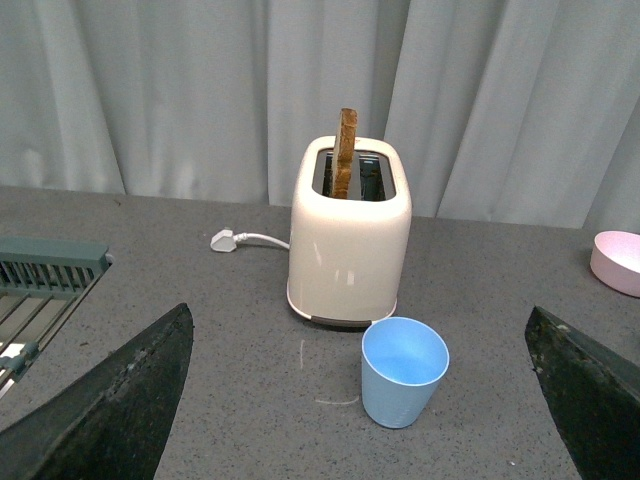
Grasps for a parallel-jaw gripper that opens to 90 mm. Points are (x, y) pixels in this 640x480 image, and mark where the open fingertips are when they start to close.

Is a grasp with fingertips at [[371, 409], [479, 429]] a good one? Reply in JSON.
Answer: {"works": false, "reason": "slips"}

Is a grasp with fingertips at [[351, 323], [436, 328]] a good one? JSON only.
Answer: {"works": false, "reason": "misses"}

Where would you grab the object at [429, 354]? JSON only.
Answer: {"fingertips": [[353, 352], [448, 382]]}

